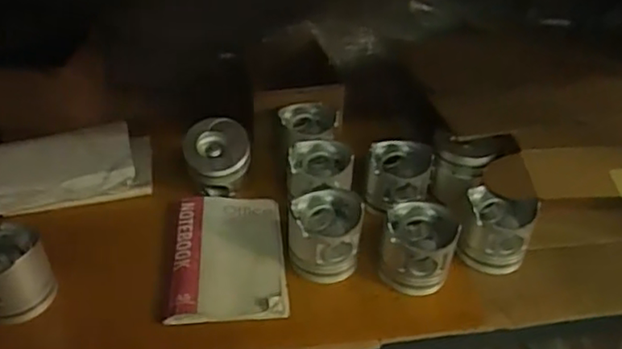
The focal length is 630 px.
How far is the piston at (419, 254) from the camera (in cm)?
78.1
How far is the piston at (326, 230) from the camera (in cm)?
78.7
